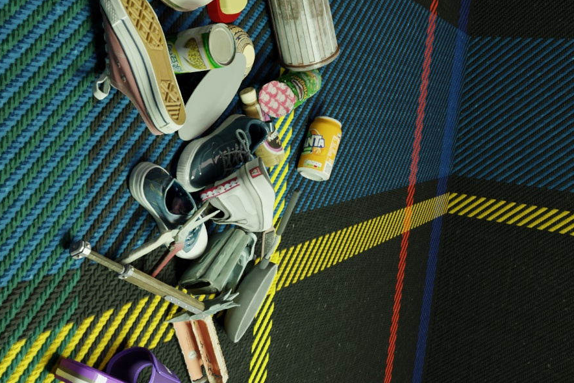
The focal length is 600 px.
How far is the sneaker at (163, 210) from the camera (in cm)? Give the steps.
Edges: (137, 164), (203, 252)
Real size across the line of sight ≈ 18.5 cm
Size in the image = sqrt((203 - 137)^2 + (252 - 164)^2) = 110 px
Depth = focal length * real size / size in the image = 600 * 18.5 / 110 = 100.9 cm
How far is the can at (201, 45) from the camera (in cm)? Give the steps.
Edges: (169, 55), (235, 41)
Real size across the line of sight ≈ 10.5 cm
Size in the image = sqrt((235 - 169)^2 + (55 - 41)^2) = 67 px
Depth = focal length * real size / size in the image = 600 * 10.5 / 67 = 94.0 cm
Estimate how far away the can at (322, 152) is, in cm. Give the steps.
Edges: (328, 116), (310, 179)
Real size across the line of sight ≈ 15.6 cm
Size in the image = sqrt((328 - 310)^2 + (179 - 116)^2) = 66 px
Depth = focal length * real size / size in the image = 600 * 15.6 / 66 = 141.8 cm
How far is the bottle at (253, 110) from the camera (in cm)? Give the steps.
Edges: (244, 88), (275, 165)
Real size across the line of sight ≈ 16.7 cm
Size in the image = sqrt((275 - 244)^2 + (165 - 88)^2) = 83 px
Depth = focal length * real size / size in the image = 600 * 16.7 / 83 = 120.7 cm
